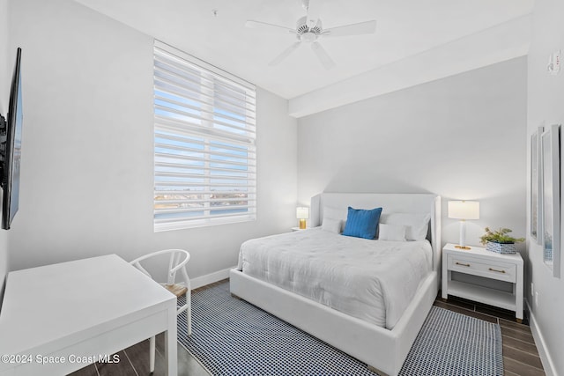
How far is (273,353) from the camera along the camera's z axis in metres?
1.89

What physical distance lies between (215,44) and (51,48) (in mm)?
1489

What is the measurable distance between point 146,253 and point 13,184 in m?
1.61

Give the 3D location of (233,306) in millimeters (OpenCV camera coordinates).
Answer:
(-516, 1255, 2600)

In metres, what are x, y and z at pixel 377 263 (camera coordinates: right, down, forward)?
(0.80, 0.63, 2.06)

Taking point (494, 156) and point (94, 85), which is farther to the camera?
point (494, 156)

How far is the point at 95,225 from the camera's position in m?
2.30

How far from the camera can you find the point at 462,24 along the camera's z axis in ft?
8.10

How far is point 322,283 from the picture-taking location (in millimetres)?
2012

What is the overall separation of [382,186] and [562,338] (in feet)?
8.08

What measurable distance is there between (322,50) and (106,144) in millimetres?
2291

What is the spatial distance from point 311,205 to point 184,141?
2.23m

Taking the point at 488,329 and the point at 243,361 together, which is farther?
the point at 488,329

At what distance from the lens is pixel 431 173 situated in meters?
3.25

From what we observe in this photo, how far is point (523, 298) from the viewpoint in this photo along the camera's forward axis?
2.33 metres

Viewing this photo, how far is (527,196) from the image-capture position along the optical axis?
2.59 metres

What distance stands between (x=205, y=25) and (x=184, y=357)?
3012 millimetres

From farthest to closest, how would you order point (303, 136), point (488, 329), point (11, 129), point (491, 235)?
point (303, 136)
point (491, 235)
point (488, 329)
point (11, 129)

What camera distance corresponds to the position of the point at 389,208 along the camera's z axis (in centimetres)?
341

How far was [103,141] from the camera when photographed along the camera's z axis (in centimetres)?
236

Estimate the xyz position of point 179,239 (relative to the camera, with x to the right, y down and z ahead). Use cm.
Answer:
(-123, 62, 294)

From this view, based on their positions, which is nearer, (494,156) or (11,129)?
(11,129)

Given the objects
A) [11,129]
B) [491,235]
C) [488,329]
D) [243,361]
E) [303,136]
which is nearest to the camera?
[11,129]
